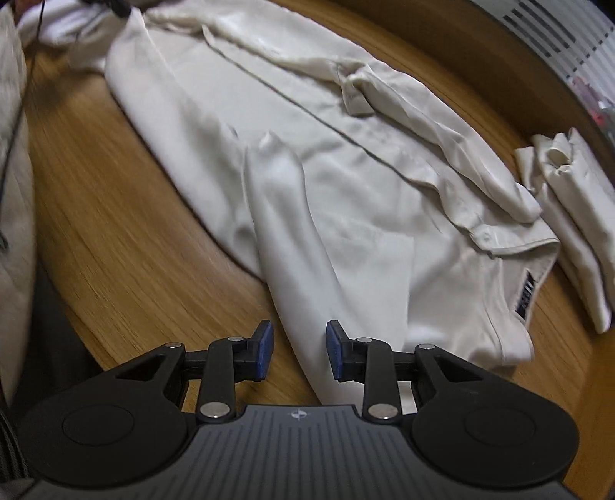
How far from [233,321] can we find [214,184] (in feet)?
0.361

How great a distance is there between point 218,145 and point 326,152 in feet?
0.309

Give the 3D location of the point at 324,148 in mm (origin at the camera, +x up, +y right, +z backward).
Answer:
(102, 24, -244)

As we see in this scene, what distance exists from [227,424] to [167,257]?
18.1 centimetres

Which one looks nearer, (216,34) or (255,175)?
(255,175)

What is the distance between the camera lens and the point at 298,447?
0.154 ft

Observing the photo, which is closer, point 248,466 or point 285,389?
point 248,466

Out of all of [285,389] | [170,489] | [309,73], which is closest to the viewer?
[170,489]

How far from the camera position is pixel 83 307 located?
0.190 m

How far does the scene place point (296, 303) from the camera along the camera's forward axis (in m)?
0.169

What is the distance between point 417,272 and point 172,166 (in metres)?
0.225

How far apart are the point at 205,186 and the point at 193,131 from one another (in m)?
0.062

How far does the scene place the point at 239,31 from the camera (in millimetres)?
281

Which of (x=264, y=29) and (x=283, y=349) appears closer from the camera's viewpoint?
(x=283, y=349)

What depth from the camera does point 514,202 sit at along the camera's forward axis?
246mm

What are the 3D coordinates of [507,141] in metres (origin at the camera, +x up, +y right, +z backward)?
(0.176, 0.304, -0.311)

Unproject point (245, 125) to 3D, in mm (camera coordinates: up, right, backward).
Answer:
(126, -47, -243)

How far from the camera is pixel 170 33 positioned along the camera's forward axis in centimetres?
28.2

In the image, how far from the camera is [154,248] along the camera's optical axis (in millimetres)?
208

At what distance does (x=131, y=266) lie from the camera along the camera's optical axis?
0.667 ft

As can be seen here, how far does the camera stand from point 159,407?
5.4 cm

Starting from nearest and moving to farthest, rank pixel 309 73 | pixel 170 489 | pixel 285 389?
pixel 170 489, pixel 285 389, pixel 309 73

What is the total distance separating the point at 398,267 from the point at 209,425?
199mm
